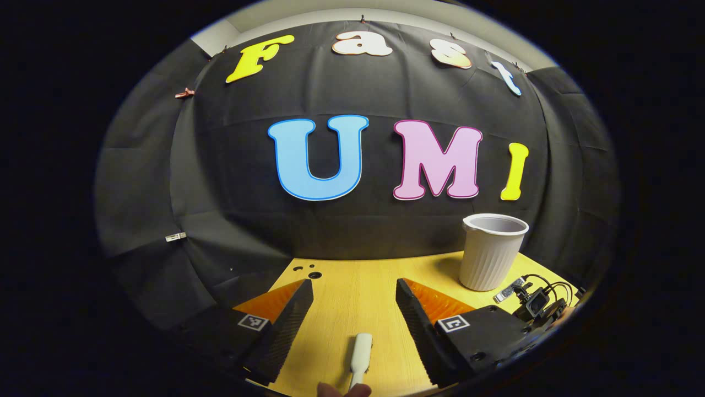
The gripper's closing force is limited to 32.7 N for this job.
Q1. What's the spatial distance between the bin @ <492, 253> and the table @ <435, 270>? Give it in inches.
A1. 9.6 inches

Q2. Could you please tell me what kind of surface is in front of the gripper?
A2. A light wooden tabletop

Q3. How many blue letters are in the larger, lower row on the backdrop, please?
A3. There is one blue letter in the lower row.

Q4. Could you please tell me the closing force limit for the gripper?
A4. The gripper's closing force is limited to 32.7 N.

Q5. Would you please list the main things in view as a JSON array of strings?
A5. ["table", "ribbed bin", "black cloth backdrop", "colourful letters", "gripper jaws", "white handheld object", "black cables"]

